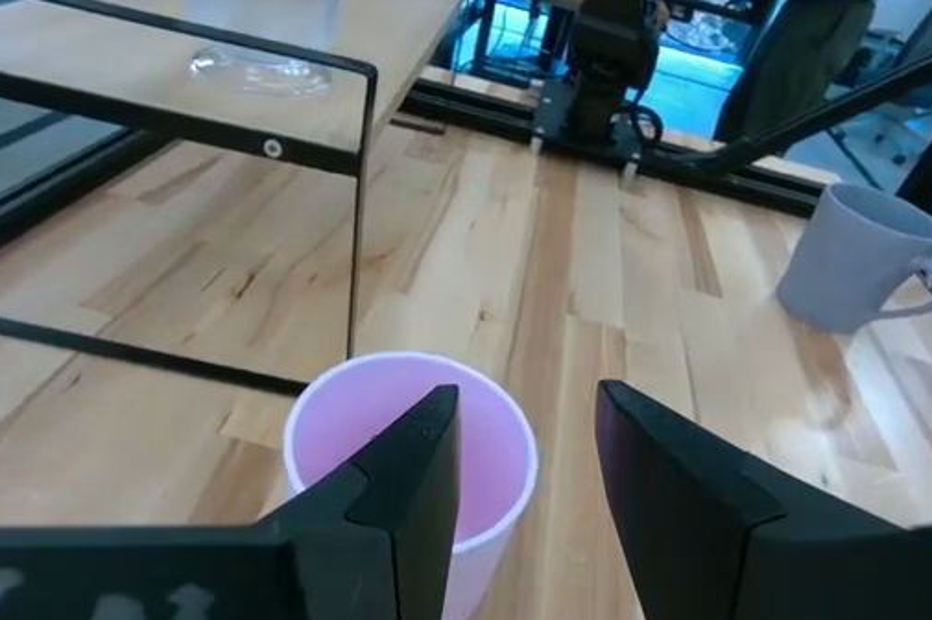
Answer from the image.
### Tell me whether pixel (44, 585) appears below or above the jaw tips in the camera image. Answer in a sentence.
Pixel (44, 585) appears below the jaw tips in the camera image.

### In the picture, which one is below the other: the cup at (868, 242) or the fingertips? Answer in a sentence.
In the picture, the fingertips are below the cup at (868, 242).

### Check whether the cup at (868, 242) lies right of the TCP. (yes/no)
yes

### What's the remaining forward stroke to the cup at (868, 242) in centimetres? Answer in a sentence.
Along where the gripper points, the separation between its tips and the cup at (868, 242) is 33.7 centimetres.

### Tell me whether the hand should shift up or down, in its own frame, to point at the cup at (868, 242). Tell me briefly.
It's down in the gripper's frame.

